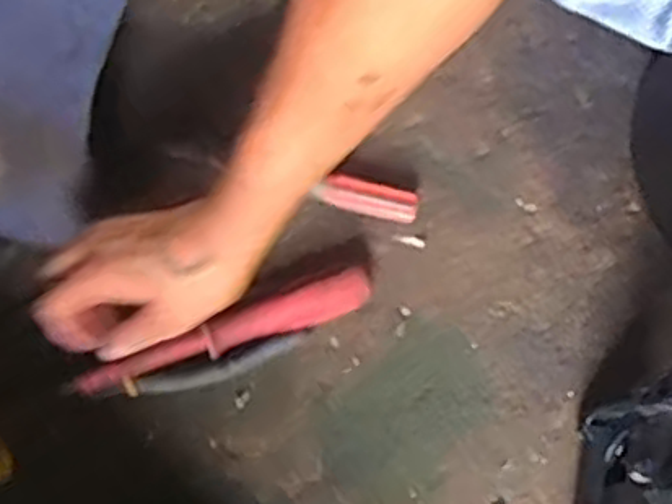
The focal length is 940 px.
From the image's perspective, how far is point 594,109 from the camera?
0.708m

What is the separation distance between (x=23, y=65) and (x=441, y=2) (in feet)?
0.918

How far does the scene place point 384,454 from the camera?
0.611m

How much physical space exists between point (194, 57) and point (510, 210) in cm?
26.6

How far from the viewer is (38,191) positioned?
60.6 centimetres

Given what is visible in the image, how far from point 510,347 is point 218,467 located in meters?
0.211

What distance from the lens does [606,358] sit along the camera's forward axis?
632 millimetres

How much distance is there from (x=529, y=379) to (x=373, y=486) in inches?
5.01

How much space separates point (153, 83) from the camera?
708mm

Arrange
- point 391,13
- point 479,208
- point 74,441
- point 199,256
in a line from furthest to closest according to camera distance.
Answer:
point 479,208, point 74,441, point 199,256, point 391,13

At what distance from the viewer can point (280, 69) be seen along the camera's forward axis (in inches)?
16.86

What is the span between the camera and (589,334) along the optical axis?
63.9 cm

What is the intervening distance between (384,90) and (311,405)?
26.7 cm

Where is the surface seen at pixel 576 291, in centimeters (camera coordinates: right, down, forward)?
(16.8, 2.8, 65.1)

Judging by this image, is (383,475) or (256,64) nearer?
(383,475)

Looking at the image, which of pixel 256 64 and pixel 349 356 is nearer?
pixel 349 356

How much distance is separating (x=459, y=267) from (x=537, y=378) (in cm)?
9.4

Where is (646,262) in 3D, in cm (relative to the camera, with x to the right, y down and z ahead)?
(21.9, 0.7, 65.8)

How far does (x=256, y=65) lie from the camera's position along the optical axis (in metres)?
0.723

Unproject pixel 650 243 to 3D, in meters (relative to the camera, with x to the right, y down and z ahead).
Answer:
(0.223, -0.006, 0.663)

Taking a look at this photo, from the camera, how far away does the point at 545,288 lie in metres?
0.652

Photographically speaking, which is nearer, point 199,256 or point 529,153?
point 199,256

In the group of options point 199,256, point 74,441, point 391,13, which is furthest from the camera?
point 74,441
